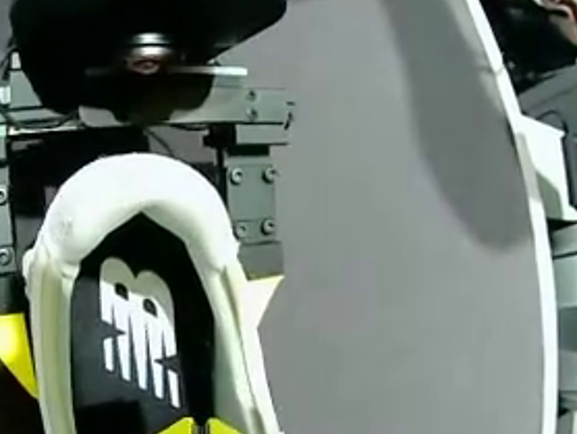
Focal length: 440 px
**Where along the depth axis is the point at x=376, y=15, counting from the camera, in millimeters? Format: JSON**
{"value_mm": 333}

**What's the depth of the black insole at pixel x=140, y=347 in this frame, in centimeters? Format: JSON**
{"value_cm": 15.4}

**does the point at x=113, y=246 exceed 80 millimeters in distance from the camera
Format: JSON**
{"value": true}

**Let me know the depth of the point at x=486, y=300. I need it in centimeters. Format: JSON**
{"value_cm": 31.2}

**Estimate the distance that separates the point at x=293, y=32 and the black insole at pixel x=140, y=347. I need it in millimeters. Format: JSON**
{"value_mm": 229}

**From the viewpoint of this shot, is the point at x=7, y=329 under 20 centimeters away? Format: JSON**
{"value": true}

